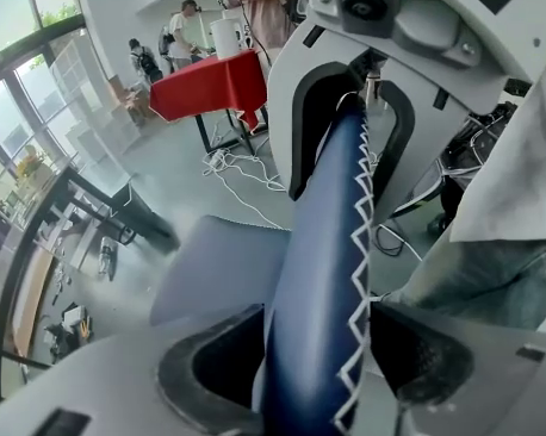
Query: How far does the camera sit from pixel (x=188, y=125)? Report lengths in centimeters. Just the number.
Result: 231
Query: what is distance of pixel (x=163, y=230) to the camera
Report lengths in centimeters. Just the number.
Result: 122
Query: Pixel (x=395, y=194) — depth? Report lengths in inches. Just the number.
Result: 4
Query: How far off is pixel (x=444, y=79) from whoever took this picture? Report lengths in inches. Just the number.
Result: 2
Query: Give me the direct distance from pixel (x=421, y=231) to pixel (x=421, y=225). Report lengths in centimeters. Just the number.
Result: 4
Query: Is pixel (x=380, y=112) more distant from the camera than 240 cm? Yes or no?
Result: no
